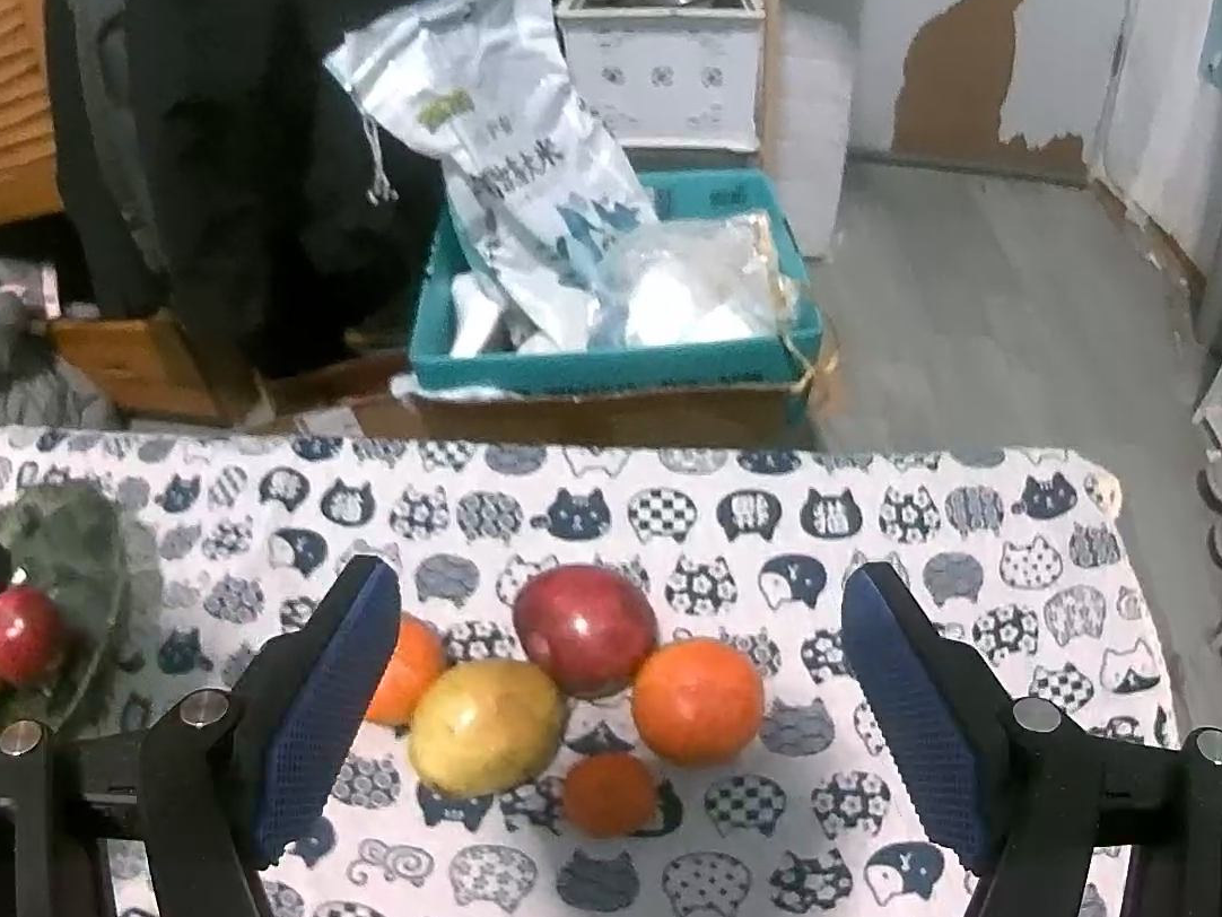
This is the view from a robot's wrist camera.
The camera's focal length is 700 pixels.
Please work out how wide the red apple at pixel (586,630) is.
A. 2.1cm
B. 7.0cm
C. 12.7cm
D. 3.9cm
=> B
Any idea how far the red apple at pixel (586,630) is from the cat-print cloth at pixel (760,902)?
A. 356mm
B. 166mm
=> B
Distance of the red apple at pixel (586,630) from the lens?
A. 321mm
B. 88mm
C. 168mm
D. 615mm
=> A
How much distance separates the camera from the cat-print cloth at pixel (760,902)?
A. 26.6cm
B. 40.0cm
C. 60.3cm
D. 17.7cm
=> A
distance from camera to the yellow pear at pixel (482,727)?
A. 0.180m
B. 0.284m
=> B
